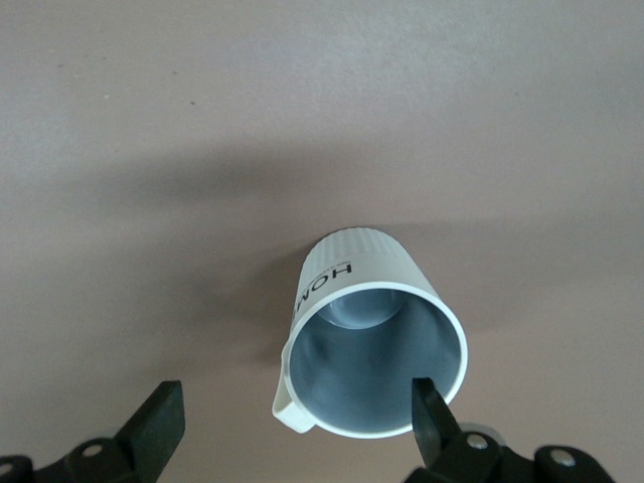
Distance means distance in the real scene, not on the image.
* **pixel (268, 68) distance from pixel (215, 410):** 24.8cm
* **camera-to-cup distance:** 24.9cm
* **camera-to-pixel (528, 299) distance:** 26.9cm
